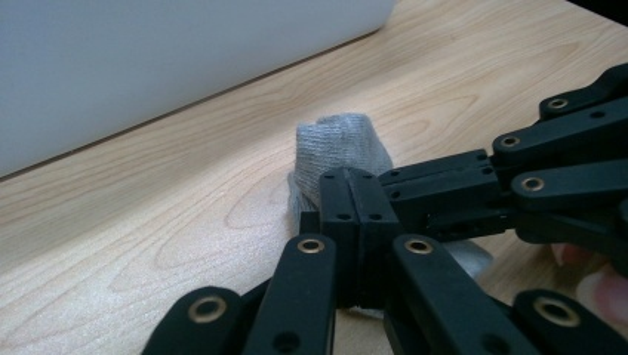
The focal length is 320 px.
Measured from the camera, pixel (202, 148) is 15.5 cm away.
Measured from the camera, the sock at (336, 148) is 9.7 cm away.
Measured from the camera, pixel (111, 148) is 14.9 cm away.
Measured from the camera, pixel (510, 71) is 23.1 cm away.
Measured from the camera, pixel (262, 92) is 18.5 cm away.
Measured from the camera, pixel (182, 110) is 16.9 cm away.
